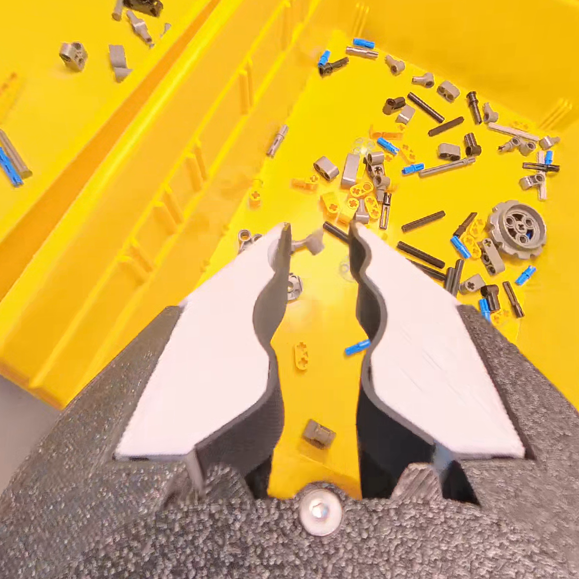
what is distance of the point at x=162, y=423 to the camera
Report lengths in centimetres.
Somewhere near 7.1 centimetres.
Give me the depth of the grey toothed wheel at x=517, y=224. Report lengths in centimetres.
Roughly 22.3 centimetres from the viewpoint.
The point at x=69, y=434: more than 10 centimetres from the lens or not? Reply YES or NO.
NO
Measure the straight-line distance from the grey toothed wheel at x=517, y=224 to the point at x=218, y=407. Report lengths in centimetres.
Best guess: 22.5 centimetres.
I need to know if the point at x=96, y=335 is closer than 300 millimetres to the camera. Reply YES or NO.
YES
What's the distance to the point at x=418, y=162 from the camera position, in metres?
Around 0.239 metres.
